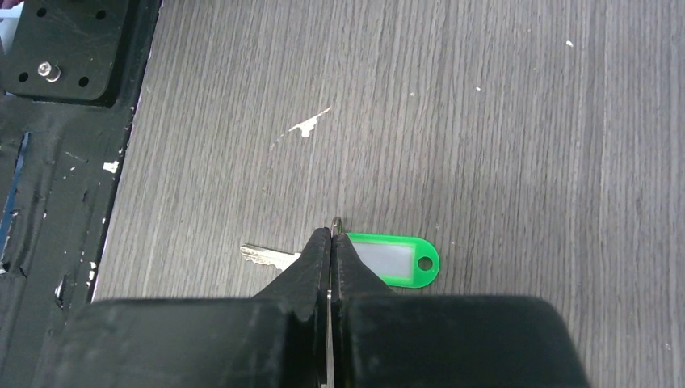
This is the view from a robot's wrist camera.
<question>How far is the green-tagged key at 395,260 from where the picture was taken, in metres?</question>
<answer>0.153</answer>
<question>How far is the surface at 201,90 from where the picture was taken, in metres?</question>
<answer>0.186</answer>
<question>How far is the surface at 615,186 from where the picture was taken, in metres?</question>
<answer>0.146</answer>
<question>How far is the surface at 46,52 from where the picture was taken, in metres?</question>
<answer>0.197</answer>
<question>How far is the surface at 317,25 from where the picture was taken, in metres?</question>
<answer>0.181</answer>
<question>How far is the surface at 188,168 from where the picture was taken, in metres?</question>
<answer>0.180</answer>
